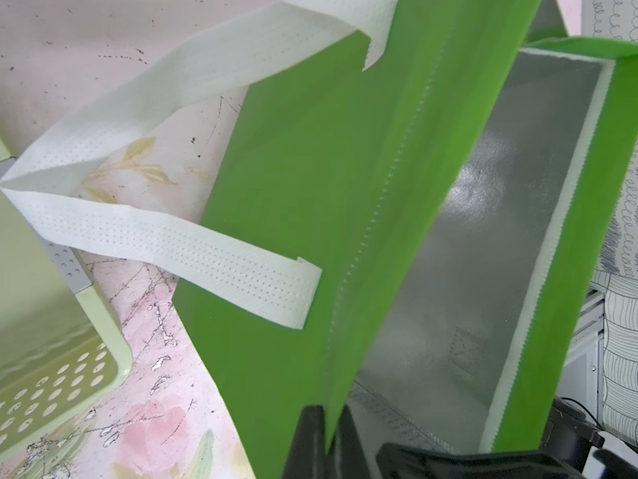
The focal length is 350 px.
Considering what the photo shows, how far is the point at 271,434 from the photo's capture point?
122 millimetres

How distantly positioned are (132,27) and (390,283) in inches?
11.92

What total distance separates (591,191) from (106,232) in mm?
243

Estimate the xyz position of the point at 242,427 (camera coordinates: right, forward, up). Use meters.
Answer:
(-0.031, 0.143, -0.070)

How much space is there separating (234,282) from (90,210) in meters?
0.061

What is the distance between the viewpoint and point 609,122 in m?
0.190

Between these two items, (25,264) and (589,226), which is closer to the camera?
(589,226)

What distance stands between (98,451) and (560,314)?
0.379 meters

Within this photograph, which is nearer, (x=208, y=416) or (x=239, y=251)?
(x=239, y=251)

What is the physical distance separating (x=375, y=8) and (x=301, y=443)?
13.1 centimetres

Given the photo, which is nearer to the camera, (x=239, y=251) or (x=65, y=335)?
(x=239, y=251)

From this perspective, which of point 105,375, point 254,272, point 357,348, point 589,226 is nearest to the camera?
point 357,348

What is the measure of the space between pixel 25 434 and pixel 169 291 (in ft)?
0.424

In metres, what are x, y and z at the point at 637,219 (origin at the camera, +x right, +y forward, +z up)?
(0.518, 0.560, 0.030)

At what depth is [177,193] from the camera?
12.22 inches

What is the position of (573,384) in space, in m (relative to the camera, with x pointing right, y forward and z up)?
(0.460, 0.634, -0.245)

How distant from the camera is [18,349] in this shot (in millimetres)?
281

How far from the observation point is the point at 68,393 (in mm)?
242

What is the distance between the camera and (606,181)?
18.9 centimetres

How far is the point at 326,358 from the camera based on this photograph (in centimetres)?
10.5

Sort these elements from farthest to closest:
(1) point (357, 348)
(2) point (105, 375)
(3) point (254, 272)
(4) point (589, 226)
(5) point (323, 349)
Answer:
(2) point (105, 375) > (4) point (589, 226) > (3) point (254, 272) > (5) point (323, 349) > (1) point (357, 348)

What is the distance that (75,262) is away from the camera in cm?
21.7

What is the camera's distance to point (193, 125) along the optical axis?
30.6cm
